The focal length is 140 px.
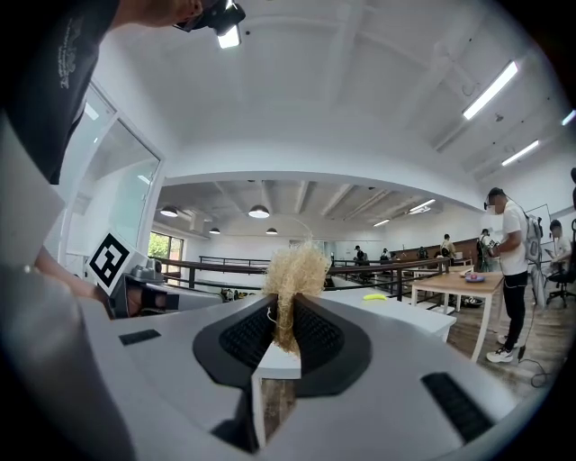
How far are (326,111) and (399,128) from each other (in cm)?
170.7

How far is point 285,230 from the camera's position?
21.313ft

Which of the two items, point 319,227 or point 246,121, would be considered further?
point 319,227

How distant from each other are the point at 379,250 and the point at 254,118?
7019mm

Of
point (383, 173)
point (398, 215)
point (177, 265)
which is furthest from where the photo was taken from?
point (398, 215)

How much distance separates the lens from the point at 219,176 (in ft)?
5.77

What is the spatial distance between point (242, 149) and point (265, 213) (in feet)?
5.82

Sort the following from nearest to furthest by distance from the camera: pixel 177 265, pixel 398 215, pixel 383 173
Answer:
pixel 177 265, pixel 383 173, pixel 398 215

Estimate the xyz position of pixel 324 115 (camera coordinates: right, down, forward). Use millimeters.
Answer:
(628, -1946, 1912)

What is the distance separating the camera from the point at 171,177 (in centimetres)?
166.1

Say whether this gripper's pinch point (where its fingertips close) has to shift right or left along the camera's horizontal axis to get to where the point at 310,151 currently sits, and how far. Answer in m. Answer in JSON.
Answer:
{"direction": "right", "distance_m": 0.334}

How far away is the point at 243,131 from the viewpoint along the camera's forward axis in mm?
1829

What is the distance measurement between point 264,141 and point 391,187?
2.12m

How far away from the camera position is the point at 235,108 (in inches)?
72.27

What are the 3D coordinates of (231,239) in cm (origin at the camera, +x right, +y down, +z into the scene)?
(-269.2, 54.6, 623.1)

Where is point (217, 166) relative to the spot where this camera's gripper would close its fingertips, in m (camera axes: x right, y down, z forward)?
(-0.992, -0.936, 1.597)

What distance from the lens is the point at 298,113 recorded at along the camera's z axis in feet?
6.20

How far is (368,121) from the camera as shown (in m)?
1.97

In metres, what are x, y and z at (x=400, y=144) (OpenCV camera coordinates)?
(2.216, -1.651, 1.961)

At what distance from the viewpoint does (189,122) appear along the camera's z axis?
1.79 metres

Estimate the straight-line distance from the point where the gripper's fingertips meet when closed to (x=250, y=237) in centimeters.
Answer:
645.3

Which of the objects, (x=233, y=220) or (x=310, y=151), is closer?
(x=310, y=151)

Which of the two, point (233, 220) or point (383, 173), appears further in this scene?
point (233, 220)

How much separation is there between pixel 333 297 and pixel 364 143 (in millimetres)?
2340

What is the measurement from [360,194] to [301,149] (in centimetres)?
428.7

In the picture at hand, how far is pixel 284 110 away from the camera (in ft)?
6.16

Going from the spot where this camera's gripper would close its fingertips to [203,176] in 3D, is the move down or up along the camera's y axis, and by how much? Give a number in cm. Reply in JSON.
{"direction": "up", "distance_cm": 80.2}
